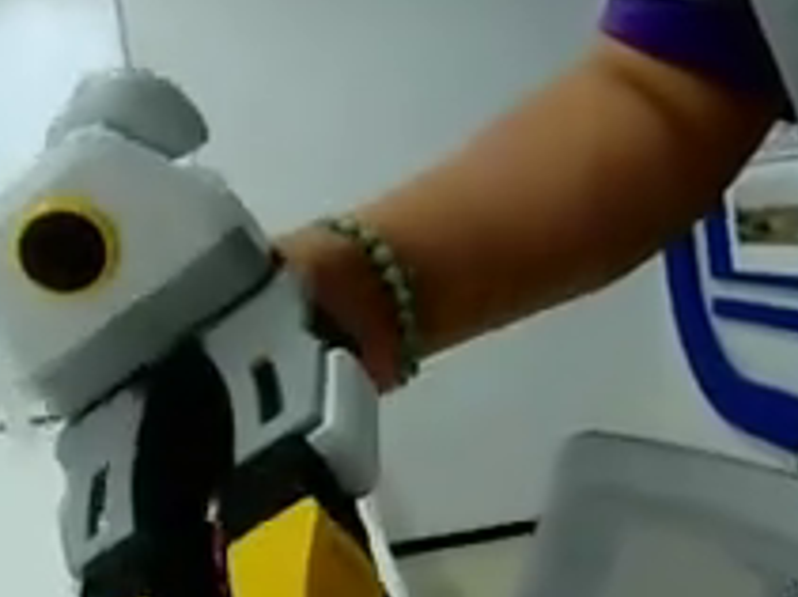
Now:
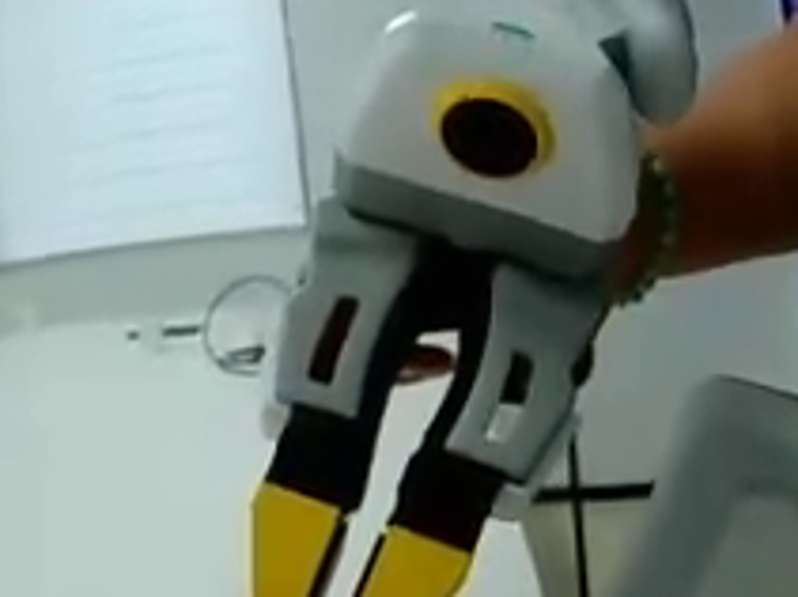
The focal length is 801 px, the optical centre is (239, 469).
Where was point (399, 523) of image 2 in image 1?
moved
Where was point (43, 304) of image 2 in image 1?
out of view
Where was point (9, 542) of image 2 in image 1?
out of view
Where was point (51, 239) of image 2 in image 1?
out of view
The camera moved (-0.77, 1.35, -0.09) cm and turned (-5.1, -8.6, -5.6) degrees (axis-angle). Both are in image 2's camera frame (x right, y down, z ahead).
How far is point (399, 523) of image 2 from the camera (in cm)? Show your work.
Same point in image 1: it moved, so can't triangulate
Estimated depth ≈ 18.7 cm
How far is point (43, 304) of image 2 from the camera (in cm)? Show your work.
Same point in image 1: out of view, so can't triangulate
Estimated depth ≈ 257.8 cm
